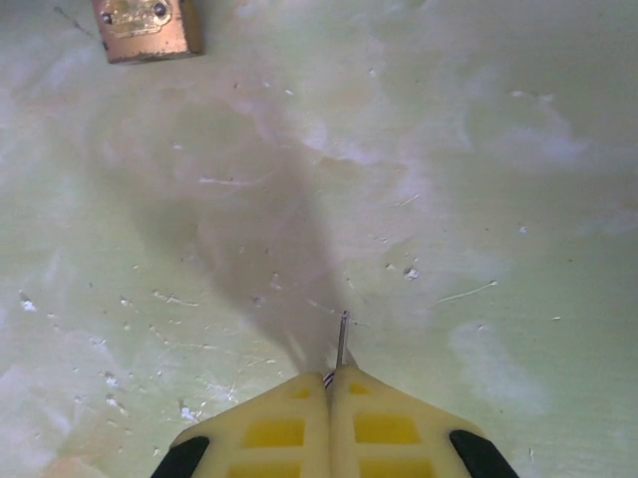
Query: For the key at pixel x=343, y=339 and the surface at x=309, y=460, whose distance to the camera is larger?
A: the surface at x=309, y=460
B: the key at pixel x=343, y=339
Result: B
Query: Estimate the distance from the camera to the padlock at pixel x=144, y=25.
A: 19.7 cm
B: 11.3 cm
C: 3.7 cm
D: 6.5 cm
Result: B
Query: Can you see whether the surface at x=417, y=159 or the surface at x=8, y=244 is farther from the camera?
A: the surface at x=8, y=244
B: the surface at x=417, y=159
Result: A
